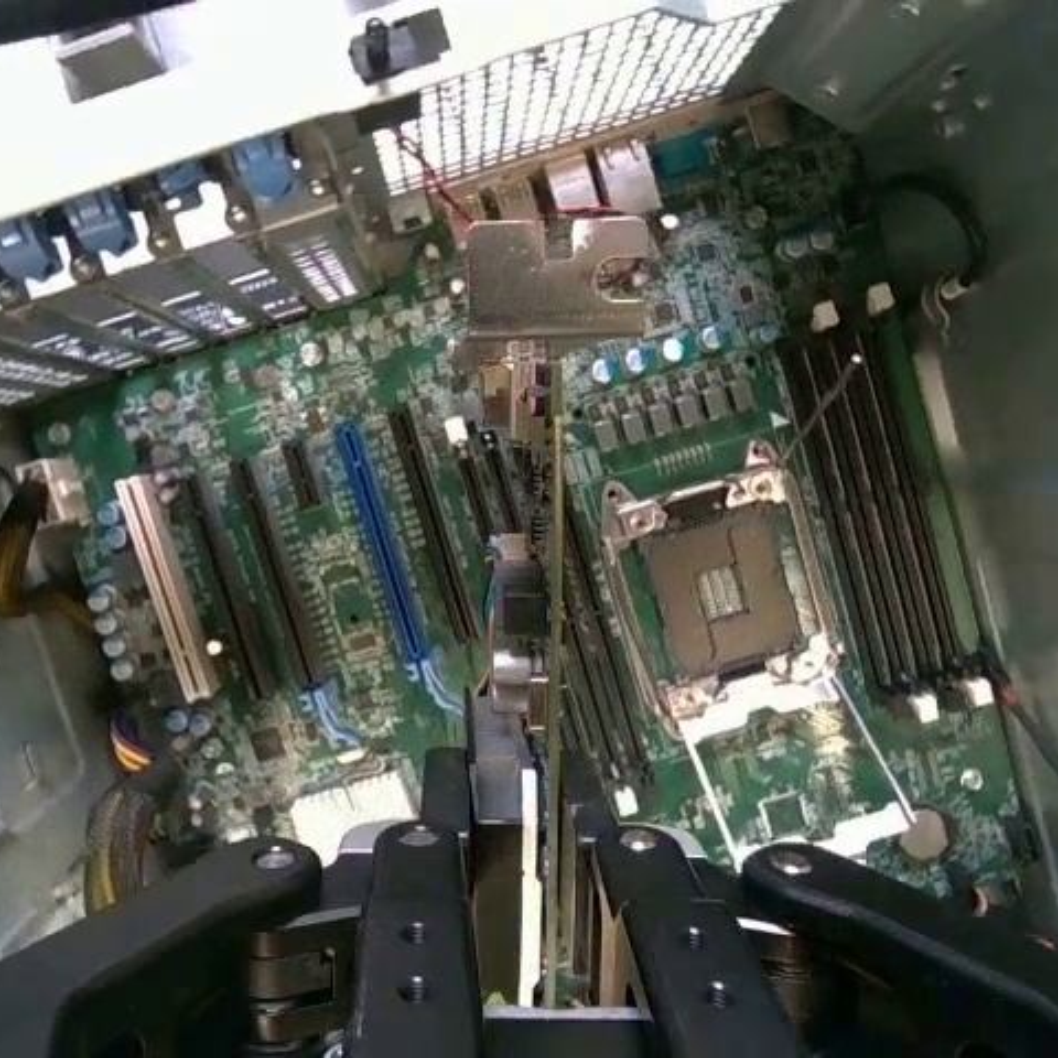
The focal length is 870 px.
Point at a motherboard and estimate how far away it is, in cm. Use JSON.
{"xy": [307, 486], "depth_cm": 31.7}
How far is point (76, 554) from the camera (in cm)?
33.2
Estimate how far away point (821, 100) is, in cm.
25.2
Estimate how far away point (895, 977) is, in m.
0.089
